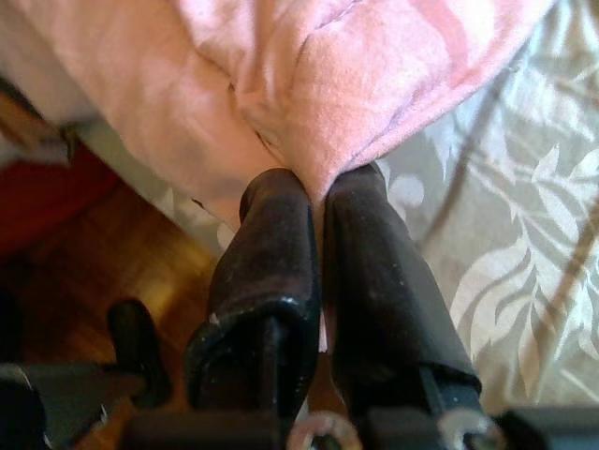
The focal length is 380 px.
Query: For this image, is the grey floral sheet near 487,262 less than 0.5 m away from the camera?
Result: Yes
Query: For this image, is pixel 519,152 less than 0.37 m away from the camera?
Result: Yes
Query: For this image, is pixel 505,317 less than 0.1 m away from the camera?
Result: No
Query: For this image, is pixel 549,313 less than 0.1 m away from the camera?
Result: No
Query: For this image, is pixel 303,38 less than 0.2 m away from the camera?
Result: Yes
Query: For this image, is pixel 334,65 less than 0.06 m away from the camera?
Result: No
